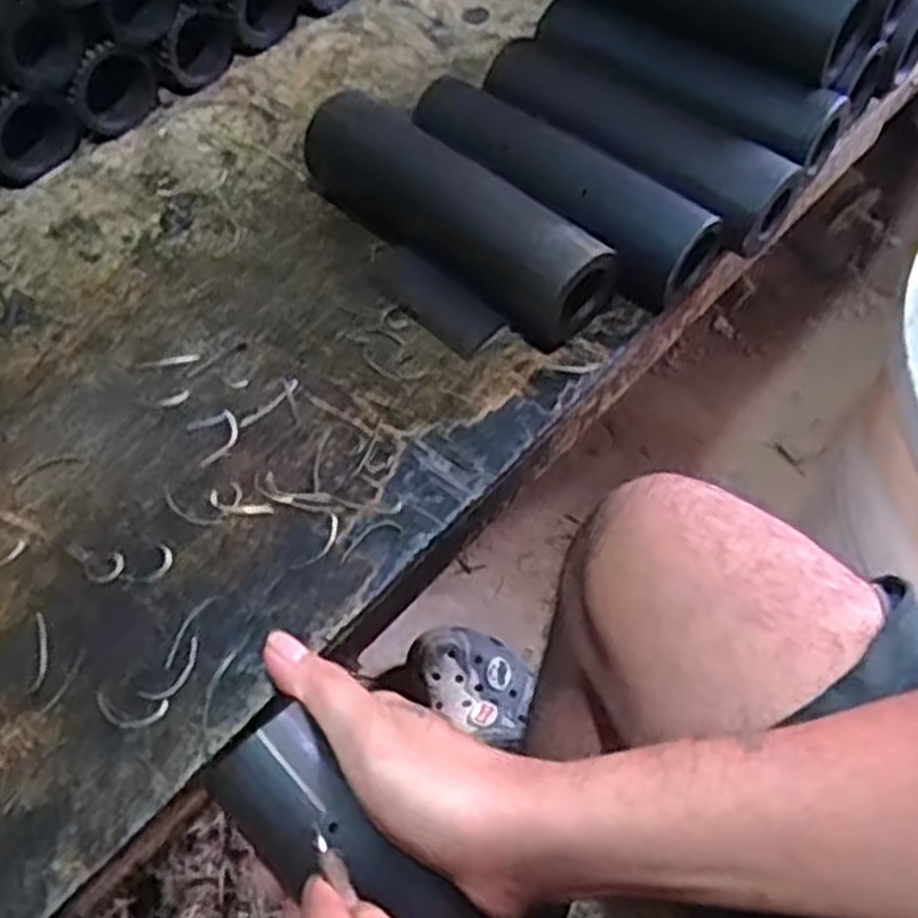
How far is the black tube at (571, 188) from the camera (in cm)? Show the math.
Opposite edges: (413, 110), (698, 271)
Physical span ~ 17.2 cm
Apparent span = sqrt((698 - 413)**2 + (271 - 110)**2) = 327 px
Focal length ~ 920 px
Depth = focal length * physical span / apparent span = 920 * 17.2 / 327 = 48.4 cm
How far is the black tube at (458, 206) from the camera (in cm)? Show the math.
Opposite edges: (307, 128), (594, 318)
Physical span ~ 17.9 cm
Apparent span = sqrt((594 - 307)**2 + (318 - 128)**2) = 344 px
Depth = focal length * physical span / apparent span = 920 * 17.9 / 344 = 47.9 cm
